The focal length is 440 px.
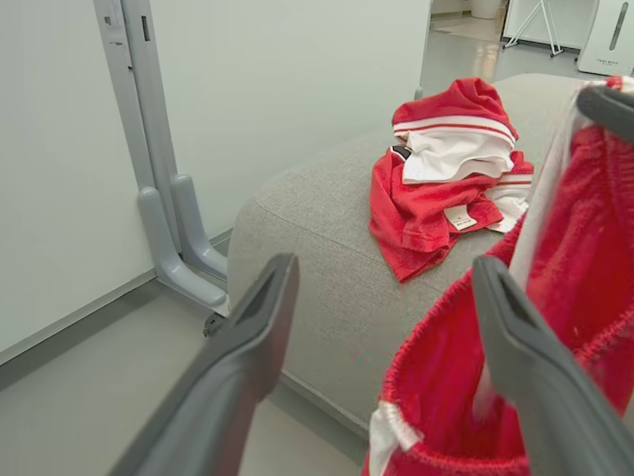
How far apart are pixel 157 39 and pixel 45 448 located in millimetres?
612

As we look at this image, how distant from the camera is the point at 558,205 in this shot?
0.149 m

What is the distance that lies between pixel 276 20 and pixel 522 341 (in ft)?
3.008

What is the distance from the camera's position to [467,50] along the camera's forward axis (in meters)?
3.370

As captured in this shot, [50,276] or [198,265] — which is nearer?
[50,276]

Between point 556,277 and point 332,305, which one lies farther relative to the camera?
point 332,305

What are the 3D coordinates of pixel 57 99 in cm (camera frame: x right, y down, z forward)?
(-34.5, -18.6, 62.3)

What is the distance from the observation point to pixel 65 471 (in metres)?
0.596

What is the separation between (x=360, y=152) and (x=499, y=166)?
217 mm

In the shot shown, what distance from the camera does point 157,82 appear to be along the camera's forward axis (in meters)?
0.726

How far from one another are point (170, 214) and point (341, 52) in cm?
56.6

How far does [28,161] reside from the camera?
0.620 metres

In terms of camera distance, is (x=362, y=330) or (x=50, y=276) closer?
(x=362, y=330)

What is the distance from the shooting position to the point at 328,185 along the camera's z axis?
0.535 meters

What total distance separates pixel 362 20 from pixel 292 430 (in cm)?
93.6

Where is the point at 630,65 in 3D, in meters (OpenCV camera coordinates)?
(2.155, -1.198, 2.739)

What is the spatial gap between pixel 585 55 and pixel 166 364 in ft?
10.943

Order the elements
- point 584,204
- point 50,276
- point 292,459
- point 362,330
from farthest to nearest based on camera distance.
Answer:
point 50,276 → point 292,459 → point 362,330 → point 584,204

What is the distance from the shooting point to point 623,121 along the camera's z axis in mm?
128

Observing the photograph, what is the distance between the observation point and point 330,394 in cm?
52.6

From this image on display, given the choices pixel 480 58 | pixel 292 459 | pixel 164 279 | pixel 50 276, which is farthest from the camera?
pixel 480 58

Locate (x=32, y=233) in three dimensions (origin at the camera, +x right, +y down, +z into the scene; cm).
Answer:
(-39.7, -0.6, 65.5)

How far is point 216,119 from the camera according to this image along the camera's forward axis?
0.839m
